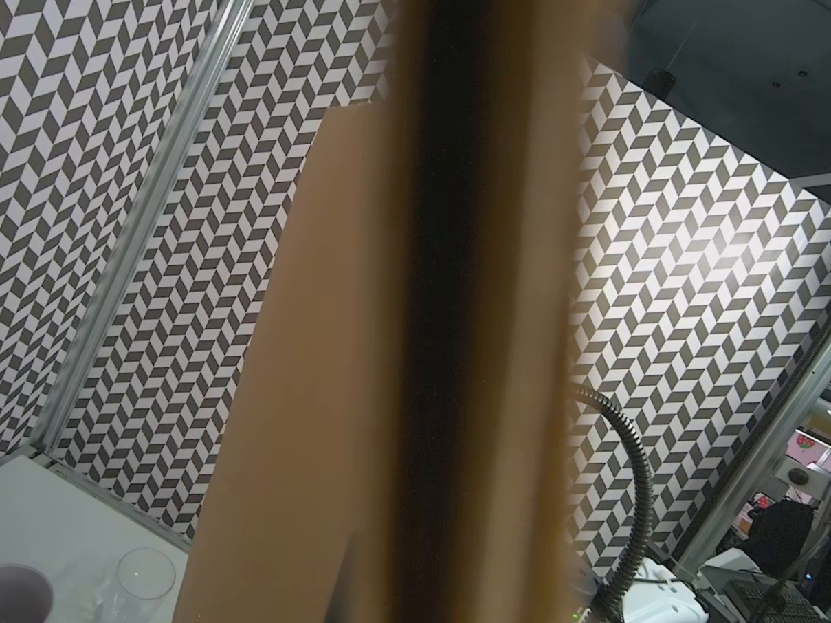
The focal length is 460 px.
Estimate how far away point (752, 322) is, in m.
0.69
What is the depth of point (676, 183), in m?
0.68
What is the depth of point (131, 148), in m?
0.65
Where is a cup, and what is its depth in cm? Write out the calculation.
Pixel: (143, 577)
Opposite edges: (111, 580), (155, 611)
Apparent size = sqrt((155 - 111)^2 + (611 - 580)^2) = 54 px
Real size: about 6.5 cm
Depth = focal length * real size / apparent size = 460 * 6.5 / 54 = 55.4 cm
